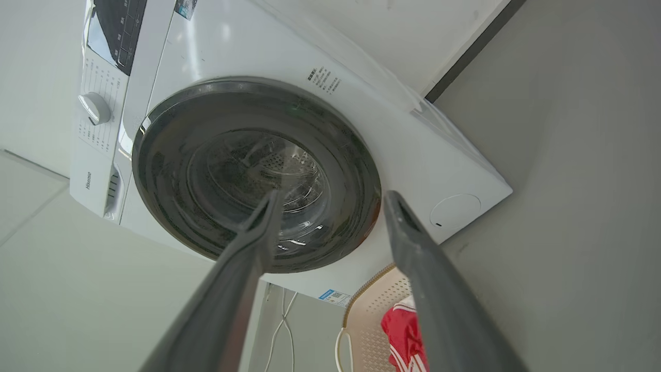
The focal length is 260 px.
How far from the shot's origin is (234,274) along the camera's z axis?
0.072 metres

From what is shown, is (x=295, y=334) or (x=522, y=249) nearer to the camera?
(x=522, y=249)

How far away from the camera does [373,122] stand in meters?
0.436

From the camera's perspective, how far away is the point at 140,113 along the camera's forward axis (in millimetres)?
442

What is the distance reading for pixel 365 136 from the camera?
452mm

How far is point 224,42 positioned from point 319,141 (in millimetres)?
201

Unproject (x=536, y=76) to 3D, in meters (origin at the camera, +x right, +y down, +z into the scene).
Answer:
(0.546, -0.278, 0.648)

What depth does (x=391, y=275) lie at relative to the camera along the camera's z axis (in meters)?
0.597

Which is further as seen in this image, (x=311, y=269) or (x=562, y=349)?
(x=311, y=269)

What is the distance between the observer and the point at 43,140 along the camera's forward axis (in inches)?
44.46

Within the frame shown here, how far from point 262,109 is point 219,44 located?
0.354 ft

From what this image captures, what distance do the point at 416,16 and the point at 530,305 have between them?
85.9 centimetres

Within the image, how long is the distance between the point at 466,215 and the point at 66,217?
5.502ft

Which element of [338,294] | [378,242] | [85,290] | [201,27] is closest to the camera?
[201,27]

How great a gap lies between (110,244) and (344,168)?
135.5 centimetres

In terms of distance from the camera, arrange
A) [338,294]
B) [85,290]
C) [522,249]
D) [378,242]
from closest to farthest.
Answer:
[522,249] → [378,242] → [338,294] → [85,290]

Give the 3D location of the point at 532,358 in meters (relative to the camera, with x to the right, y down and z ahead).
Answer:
(0.342, 0.295, 0.405)

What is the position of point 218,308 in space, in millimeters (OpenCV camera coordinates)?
(-27, 31, 62)

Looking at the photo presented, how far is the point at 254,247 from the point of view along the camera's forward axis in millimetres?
82

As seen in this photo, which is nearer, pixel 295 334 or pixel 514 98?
pixel 514 98

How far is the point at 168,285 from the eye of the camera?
1239 mm

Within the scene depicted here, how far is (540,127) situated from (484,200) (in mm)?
230

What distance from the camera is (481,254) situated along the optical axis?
1.872ft
